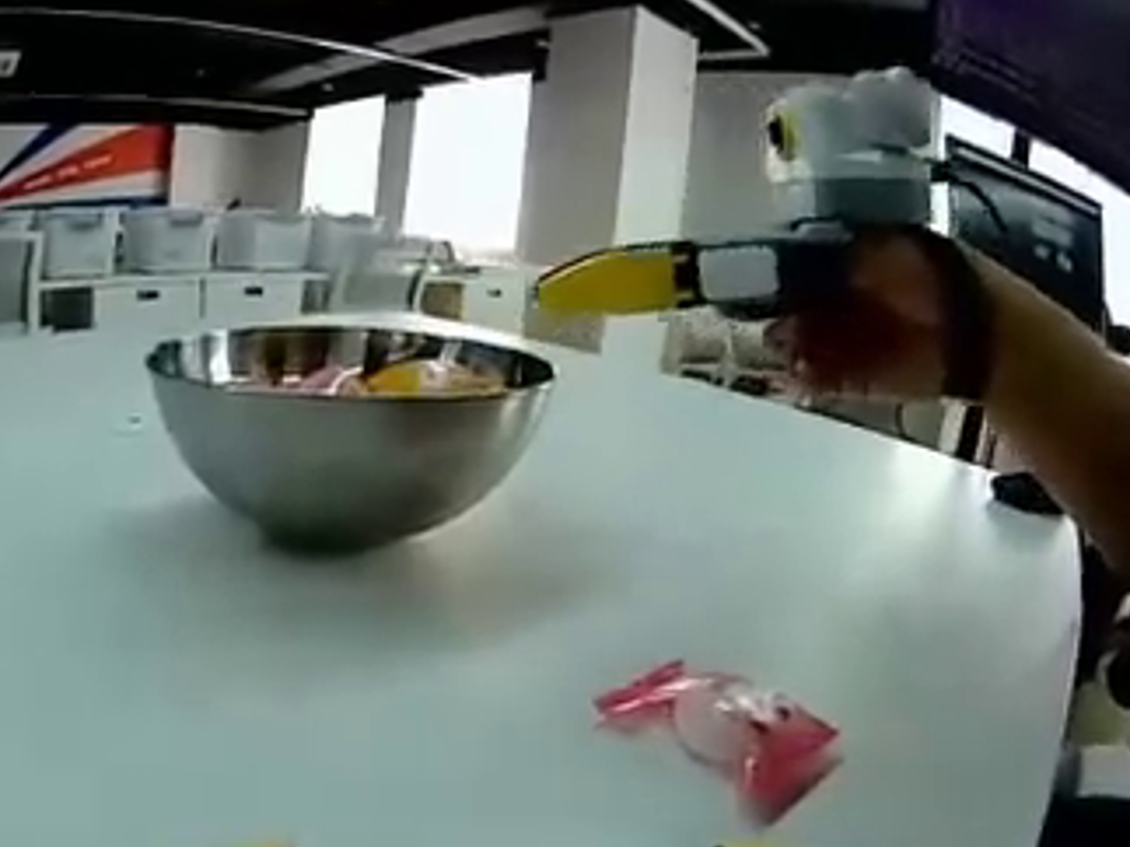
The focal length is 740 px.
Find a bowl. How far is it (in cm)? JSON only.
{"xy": [337, 474], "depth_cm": 28.1}
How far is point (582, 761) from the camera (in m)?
0.223
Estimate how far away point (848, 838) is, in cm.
19.0
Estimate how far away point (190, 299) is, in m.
2.303
